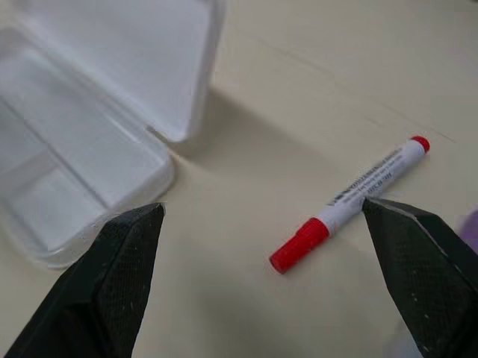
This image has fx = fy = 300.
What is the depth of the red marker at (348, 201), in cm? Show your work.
True size ~ 1.5 cm
Opposite edges: (341, 192), (358, 212)
Apparent size = sqrt((358 - 341)**2 + (212 - 192)**2) = 26 px
Depth = focal length * true size / apparent size = 300 * 1.5 / 26 = 17.3 cm
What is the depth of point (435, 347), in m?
0.065
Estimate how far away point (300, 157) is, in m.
0.198
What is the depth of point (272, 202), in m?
0.178
